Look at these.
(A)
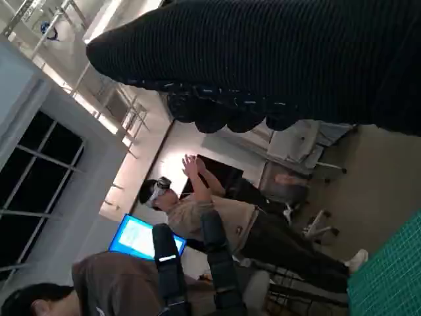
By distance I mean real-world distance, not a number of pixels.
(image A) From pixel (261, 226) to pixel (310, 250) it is 0.36 m.
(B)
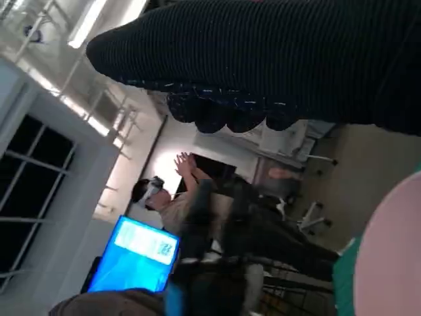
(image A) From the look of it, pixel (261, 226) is 1.53 m from the camera.
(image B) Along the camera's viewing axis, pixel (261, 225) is 1.51 m out.
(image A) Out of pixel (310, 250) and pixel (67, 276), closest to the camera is pixel (310, 250).
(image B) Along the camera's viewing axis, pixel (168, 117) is 4.73 m out.
